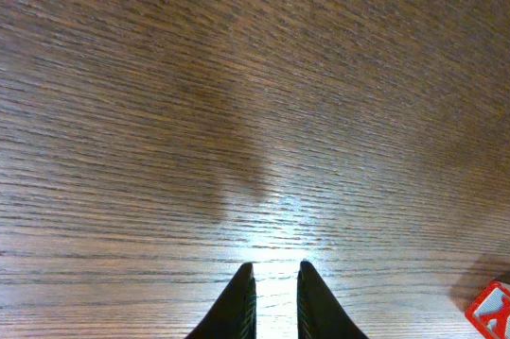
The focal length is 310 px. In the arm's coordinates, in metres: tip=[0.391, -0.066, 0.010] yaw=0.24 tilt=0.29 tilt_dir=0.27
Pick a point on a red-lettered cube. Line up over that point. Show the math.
Red-lettered cube: pixel (508, 315)
Where the gripper would land: (260, 238)
Offset right in the image ≈ 0.137 m
Offset up in the image ≈ -0.074 m
Image right, in the arm's axes = (cos(yaw), sin(yaw)) = (cos(0.24), sin(0.24)) = (0.971, 0.238)
Image up, in the arm's axes = (-sin(yaw), cos(yaw)) = (-0.238, 0.971)
Move = offset right × image right + offset up × image up = 0.137 × (0.971, 0.238) + (-0.074) × (-0.238, 0.971) = (0.151, -0.039) m
Target = tip + move = (0.391, -0.066) + (0.151, -0.039) = (0.542, -0.105) m
Distance to move = √(0.151² + (-0.039)²) = 0.156 m
Already lined up (within 0.02 m)? 0.156 ≥ 0.02, so no
